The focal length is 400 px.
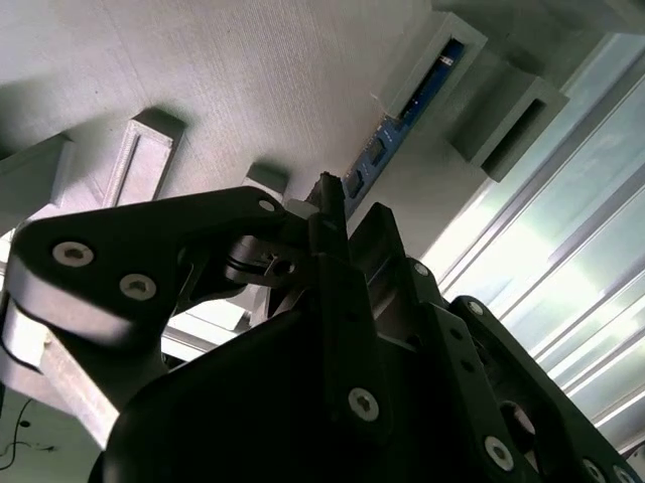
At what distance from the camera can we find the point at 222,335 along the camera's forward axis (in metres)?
0.230

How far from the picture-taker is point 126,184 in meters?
0.163

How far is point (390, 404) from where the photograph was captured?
0.070m

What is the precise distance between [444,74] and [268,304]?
9.0 cm

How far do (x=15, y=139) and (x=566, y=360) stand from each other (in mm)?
306

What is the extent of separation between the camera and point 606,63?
152 millimetres

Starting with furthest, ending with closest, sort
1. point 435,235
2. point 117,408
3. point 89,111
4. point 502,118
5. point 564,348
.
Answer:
point 564,348
point 435,235
point 89,111
point 502,118
point 117,408

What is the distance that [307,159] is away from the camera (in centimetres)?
16.8

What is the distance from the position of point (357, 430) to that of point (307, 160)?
0.123 metres

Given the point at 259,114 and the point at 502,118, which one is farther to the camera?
the point at 259,114

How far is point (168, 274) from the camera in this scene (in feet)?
0.259

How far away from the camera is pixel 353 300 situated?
9.1cm

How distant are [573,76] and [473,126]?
0.045 m

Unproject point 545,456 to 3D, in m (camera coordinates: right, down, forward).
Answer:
(0.049, 0.047, 0.085)

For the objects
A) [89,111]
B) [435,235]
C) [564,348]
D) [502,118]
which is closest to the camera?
[502,118]

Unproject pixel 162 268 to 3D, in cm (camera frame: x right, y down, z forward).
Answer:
(-3.2, 0.6, 8.0)

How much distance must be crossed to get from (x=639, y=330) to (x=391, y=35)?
8.45 inches

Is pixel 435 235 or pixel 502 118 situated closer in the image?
pixel 502 118

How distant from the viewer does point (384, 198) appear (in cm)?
17.7

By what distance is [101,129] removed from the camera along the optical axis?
0.529 feet

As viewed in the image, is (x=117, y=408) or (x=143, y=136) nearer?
(x=117, y=408)

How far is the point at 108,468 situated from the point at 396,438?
0.045 metres

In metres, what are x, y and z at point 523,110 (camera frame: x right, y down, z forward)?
(0.068, -0.043, 0.133)
